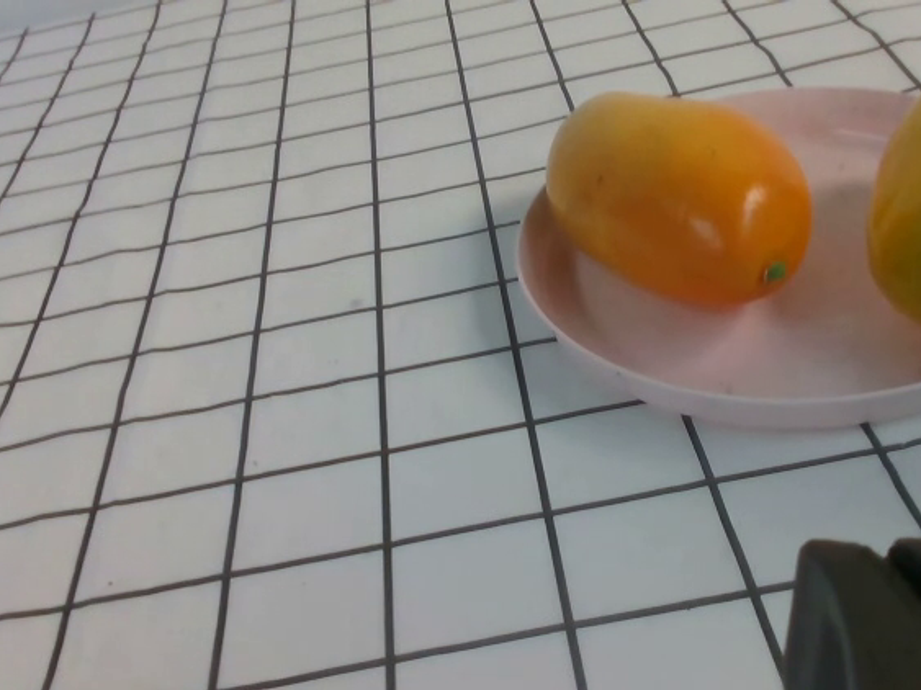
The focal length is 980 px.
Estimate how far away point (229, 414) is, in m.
0.339
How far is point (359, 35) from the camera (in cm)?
56.9
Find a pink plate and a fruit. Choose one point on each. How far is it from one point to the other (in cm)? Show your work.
Pink plate: at (818, 355), depth: about 30.5 cm
Fruit: at (678, 192), depth: about 29.7 cm
Offset in the image plane: about 6.6 cm
Depth offset = 30.5 - 29.7 = 0.8 cm
Total distance = sqrt(offset in the image plane^2 + depth offset^2) = sqrt(6.6^2 + 0.8^2) = 6.6 cm
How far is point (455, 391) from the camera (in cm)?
32.6
